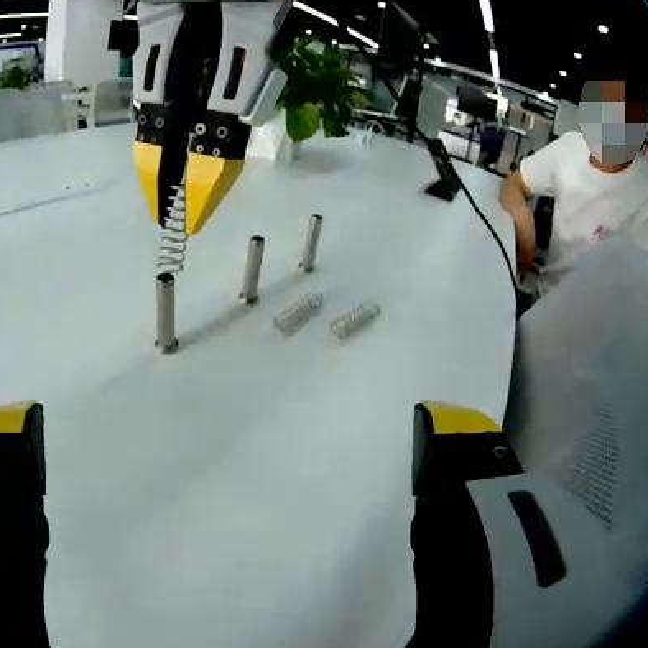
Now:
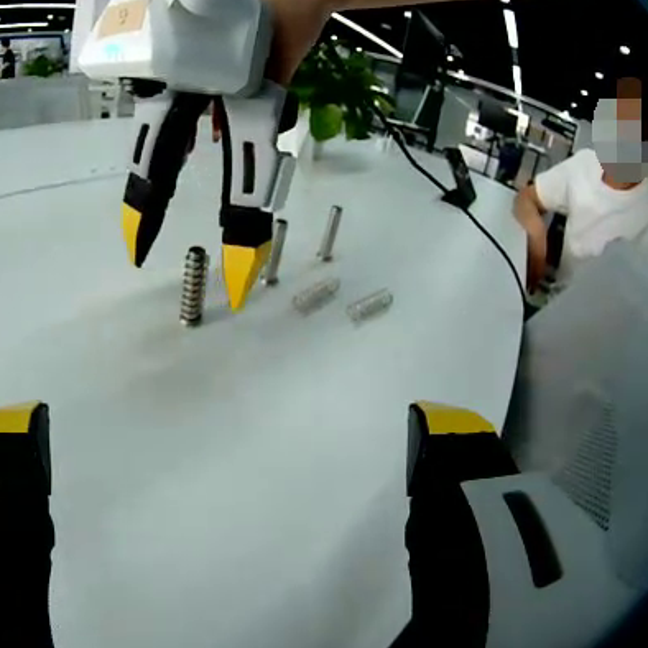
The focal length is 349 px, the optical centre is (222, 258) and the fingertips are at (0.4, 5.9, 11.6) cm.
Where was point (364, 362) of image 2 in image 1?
[352, 377]
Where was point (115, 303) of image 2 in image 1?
[95, 332]
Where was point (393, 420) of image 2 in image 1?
[388, 429]
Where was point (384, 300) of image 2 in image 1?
[370, 311]
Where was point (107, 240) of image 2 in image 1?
[87, 262]
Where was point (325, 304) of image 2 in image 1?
[308, 321]
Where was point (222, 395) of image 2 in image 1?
[208, 418]
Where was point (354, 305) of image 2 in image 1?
[338, 321]
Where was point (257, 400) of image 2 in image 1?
[242, 422]
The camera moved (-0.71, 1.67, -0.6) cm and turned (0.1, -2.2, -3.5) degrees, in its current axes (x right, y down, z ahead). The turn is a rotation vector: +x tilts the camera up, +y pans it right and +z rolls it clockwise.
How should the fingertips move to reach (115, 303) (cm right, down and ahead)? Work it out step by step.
In image 1: (95, 332)
Lens distortion: too large to triangulate
Depth ≈ 25.8 cm
Right of the camera ≈ -8.2 cm
Down from the camera ≈ 3.4 cm
From the fingertips = (right, down, depth) - fingertips = (-8.2, 3.4, 25.8) - (0.4, 5.9, 11.6) = (-8.6, -2.5, 14.2) cm
Between the fingers? no
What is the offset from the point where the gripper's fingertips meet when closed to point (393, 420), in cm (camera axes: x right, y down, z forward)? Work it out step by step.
In image 1: (388, 429)
Lens distortion: too large to triangulate
Depth ≈ 18.3 cm
Right of the camera ≈ 10.8 cm
Down from the camera ≈ 10.1 cm
From the fingertips = (right, down, depth) - fingertips = (10.8, 10.1, 18.3) - (0.4, 5.9, 11.6) = (10.4, 4.2, 6.7) cm
Between the fingers? no
